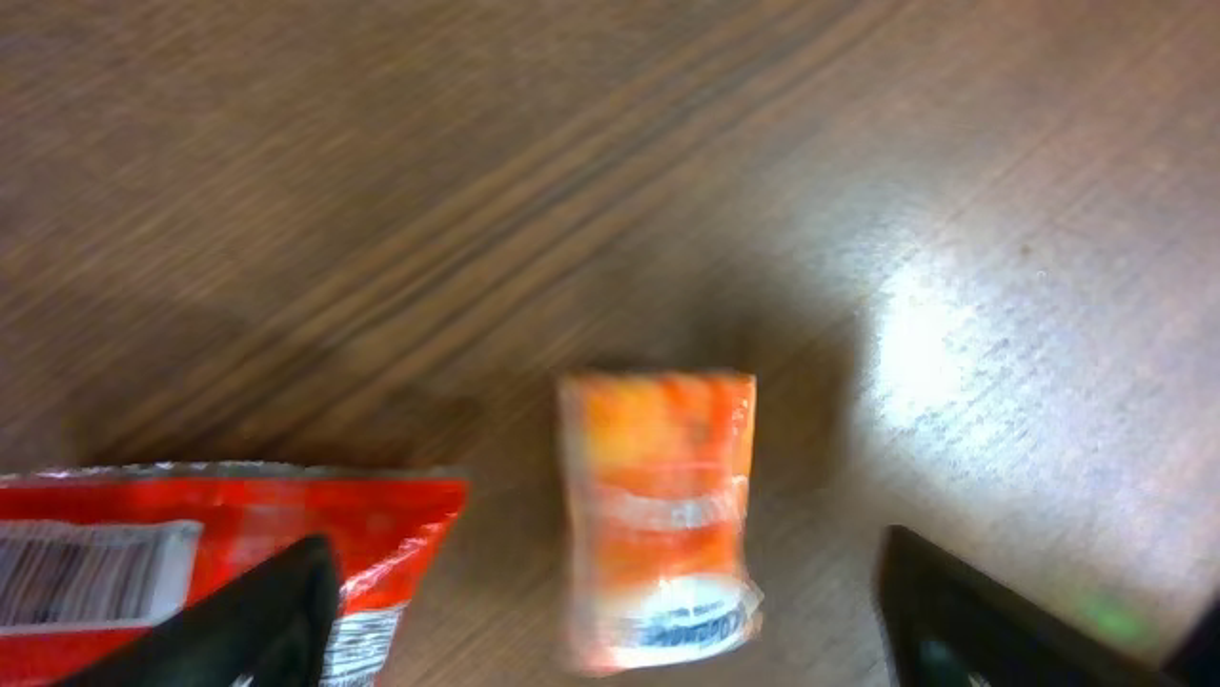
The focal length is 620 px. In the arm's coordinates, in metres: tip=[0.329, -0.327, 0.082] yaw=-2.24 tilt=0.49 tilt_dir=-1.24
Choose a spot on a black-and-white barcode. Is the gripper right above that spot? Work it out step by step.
Black-and-white barcode: pixel (90, 575)
Going straight down, the gripper lands at: (524, 445)
Error right in the image ≈ -0.088 m
Error up in the image ≈ -0.011 m
Image right, in the arm's axes = (cos(yaw), sin(yaw)) = (cos(-2.24), sin(-2.24)) = (-0.620, -0.784)
Image up, in the arm's axes = (-sin(yaw), cos(yaw)) = (0.784, -0.620)
Move = error right × image right + error up × image up = -0.088 × (-0.620, -0.784) + (-0.011) × (0.784, -0.620) = (0.046, 0.076) m
Goal = tip + move = (0.329, -0.327) + (0.046, 0.076) = (0.375, -0.251) m
Distance to move = √(0.046² + 0.076²) = 0.089 m
Lined up (within 0.02 m)? 0.089 ≥ 0.02, so no
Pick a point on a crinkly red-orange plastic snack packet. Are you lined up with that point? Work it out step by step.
Crinkly red-orange plastic snack packet: pixel (658, 428)
Going straight down, the gripper lands at: (524, 445)
Error right in the image ≈ 0.032 m
Error up in the image ≈ 0.008 m
Image right, in the arm's axes = (cos(yaw), sin(yaw)) = (cos(-2.24), sin(-2.24)) = (-0.620, -0.784)
Image up, in the arm's axes = (-sin(yaw), cos(yaw)) = (0.784, -0.620)
Move = error right × image right + error up × image up = 0.032 × (-0.620, -0.784) + 0.008 × (0.784, -0.620) = (-0.014, -0.030) m
Goal = tip + move = (0.329, -0.327) + (-0.014, -0.030) = (0.315, -0.357) m
Distance to move = √((-0.014)² + (-0.030)²) = 0.033 m
Lined up (within 0.02 m)? 0.033 ≥ 0.02, so no
